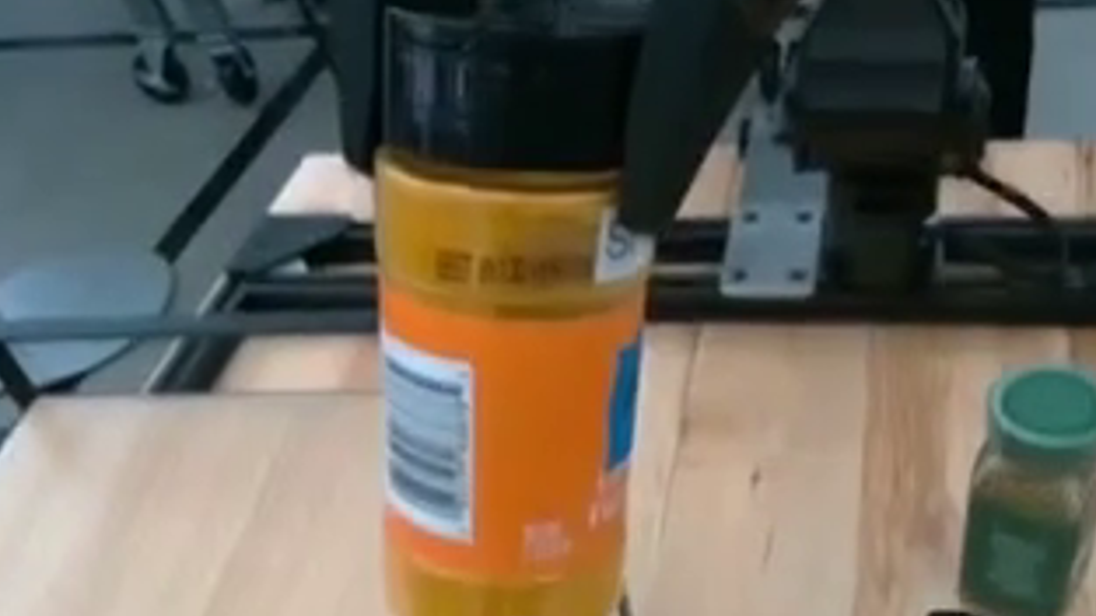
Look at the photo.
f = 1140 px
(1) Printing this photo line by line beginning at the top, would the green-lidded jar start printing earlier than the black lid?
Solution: no
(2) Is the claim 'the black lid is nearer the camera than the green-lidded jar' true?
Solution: yes
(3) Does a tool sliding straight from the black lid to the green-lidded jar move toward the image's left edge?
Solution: no
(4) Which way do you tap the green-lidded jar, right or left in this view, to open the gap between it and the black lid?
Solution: right
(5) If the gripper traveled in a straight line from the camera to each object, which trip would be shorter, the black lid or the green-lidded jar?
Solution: the black lid
